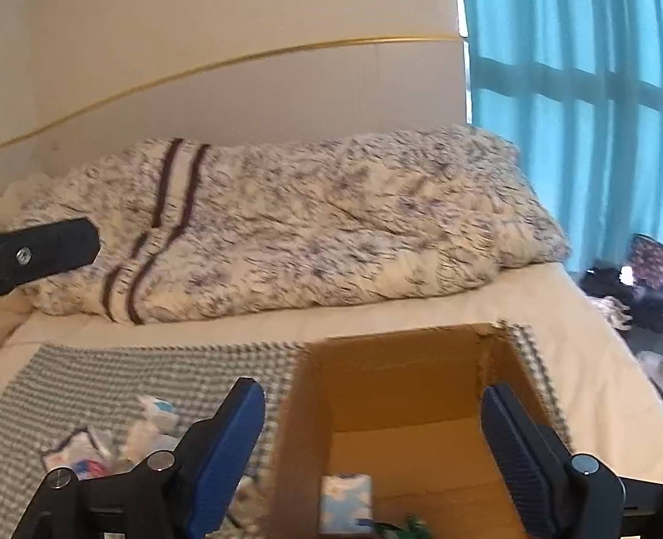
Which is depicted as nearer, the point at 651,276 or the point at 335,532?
the point at 335,532

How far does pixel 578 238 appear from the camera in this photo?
1.529 metres

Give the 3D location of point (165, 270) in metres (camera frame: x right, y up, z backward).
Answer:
(-0.411, 0.001, -0.883)

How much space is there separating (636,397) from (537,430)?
49.6 cm

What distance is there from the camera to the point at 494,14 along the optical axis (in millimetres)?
1152

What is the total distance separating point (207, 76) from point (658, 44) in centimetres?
198.8

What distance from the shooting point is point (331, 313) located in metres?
0.740

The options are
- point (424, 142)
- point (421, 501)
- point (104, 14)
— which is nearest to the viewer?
point (421, 501)

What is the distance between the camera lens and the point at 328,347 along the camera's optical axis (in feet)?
1.331

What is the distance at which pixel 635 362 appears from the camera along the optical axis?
449 mm

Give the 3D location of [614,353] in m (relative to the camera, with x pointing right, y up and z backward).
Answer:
(0.444, -0.131, -0.475)

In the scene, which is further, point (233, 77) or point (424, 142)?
point (233, 77)

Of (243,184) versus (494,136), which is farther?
(243,184)

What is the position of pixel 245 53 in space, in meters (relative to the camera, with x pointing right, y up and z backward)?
(-0.353, 0.832, -1.290)

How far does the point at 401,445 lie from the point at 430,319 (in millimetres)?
286

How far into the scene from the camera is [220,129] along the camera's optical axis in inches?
55.83

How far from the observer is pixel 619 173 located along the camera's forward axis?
1375 millimetres

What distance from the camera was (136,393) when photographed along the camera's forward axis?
60.0cm

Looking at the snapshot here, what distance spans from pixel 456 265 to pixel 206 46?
1.305 meters

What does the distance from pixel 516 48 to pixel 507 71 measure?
112mm

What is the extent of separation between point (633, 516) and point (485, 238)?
0.674 m

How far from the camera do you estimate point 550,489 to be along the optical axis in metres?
0.068

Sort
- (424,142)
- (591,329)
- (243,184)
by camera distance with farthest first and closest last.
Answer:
(243,184) > (424,142) > (591,329)
